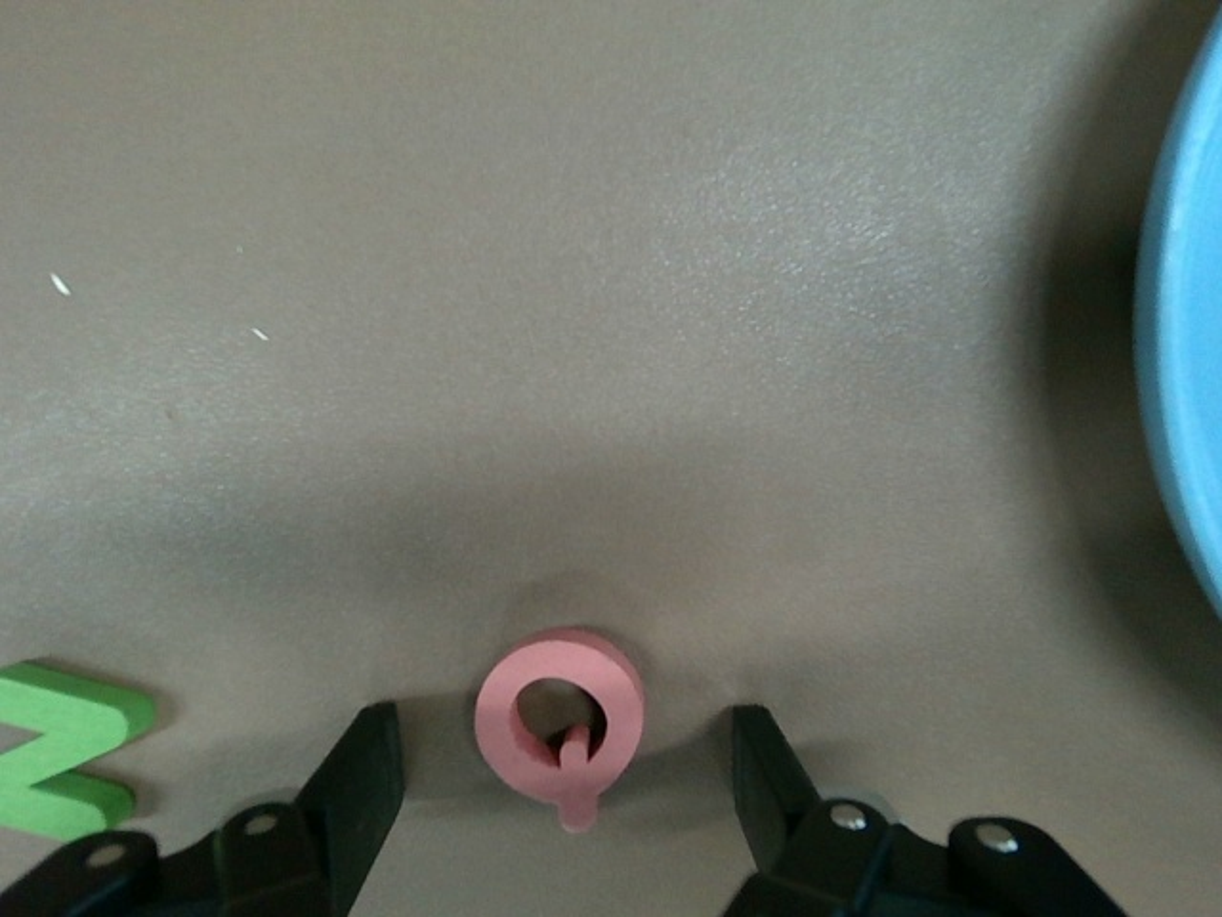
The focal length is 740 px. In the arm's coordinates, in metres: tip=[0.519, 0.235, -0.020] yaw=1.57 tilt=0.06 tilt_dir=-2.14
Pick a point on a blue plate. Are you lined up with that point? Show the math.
Blue plate: at (1180, 237)
Going straight down, the gripper lands at: (566, 730)
Offset right in the image ≈ 0.099 m
Offset up in the image ≈ 0.096 m
Image right, in the arm's axes = (cos(yaw), sin(yaw)) = (cos(1.57), sin(1.57)) = (0.001, 1.000)
Image up, in the arm's axes = (-sin(yaw), cos(yaw)) = (-1.000, 0.001)
Move = offset right × image right + offset up × image up = 0.099 × (0.001, 1.000) + 0.096 × (-1.000, 0.001) = (-0.096, 0.099) m
Goal = tip + move = (0.519, 0.235) + (-0.096, 0.099) = (0.423, 0.334) m
Length of the move = √((-0.096)² + 0.099²) = 0.138 m
Lined up (within 0.02 m)? 0.138 ≥ 0.02, so no
